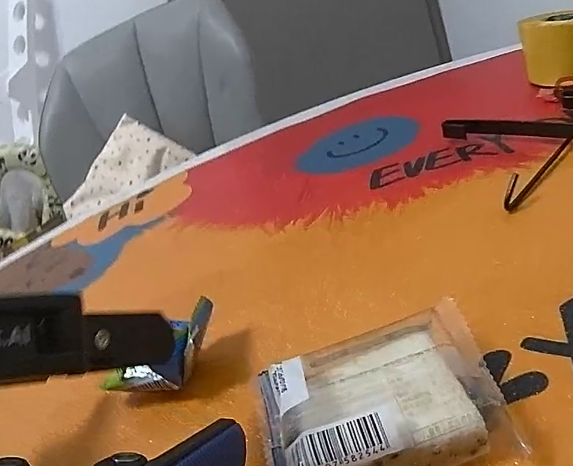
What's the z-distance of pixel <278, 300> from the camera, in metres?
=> 0.268 metres
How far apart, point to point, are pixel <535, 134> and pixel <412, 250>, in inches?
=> 4.9 inches
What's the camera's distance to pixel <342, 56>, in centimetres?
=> 190.0 centimetres
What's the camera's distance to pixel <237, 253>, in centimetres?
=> 32.8 centimetres
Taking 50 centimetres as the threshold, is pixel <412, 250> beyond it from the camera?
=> nope
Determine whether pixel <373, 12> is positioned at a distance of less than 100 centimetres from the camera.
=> nope
